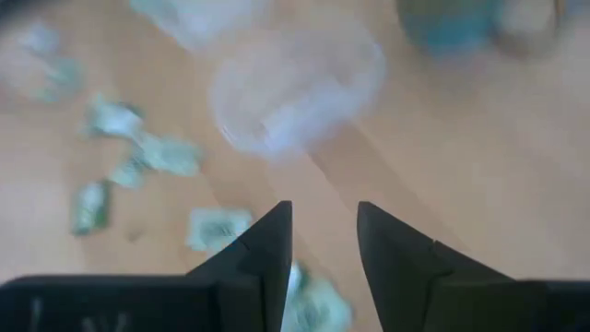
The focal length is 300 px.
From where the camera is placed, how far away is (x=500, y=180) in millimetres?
215

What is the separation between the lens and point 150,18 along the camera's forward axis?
14.99 inches

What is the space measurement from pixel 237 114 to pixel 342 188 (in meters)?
0.13

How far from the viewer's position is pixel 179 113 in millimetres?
312

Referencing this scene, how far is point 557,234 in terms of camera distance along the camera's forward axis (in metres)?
0.20

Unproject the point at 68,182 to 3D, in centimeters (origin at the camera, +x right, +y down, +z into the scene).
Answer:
(-24.3, 1.8, 31.8)

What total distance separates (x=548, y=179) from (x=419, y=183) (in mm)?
84

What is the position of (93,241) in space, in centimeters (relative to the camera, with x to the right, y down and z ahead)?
(-19.2, 7.2, 28.3)

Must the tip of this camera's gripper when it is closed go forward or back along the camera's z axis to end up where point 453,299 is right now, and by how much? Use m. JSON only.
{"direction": "back", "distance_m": 0.059}

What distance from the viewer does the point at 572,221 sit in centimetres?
19.5

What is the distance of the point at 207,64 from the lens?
327 mm

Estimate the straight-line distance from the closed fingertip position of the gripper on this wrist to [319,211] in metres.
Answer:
0.13

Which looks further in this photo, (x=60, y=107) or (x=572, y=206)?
(x=60, y=107)

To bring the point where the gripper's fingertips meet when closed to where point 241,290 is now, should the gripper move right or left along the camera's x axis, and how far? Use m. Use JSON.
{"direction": "left", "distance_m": 0.017}

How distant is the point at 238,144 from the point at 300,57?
0.348 ft

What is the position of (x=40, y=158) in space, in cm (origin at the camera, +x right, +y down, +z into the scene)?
(-29.4, -0.8, 34.2)

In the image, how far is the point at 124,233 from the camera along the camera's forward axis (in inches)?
10.93

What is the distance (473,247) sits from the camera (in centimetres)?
20.4

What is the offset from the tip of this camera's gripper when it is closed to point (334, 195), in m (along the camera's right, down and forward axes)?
(0.020, 0.005, 0.132)

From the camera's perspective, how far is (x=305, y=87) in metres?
0.28

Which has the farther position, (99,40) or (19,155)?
(99,40)

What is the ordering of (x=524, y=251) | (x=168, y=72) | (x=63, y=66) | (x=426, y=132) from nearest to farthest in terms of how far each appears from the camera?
(x=524, y=251) < (x=426, y=132) < (x=168, y=72) < (x=63, y=66)

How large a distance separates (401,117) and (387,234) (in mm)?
191

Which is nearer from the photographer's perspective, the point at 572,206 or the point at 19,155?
the point at 572,206

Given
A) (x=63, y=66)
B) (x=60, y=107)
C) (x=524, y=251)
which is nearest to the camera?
(x=524, y=251)

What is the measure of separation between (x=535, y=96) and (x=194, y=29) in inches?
13.55

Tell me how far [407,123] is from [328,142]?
0.07 metres
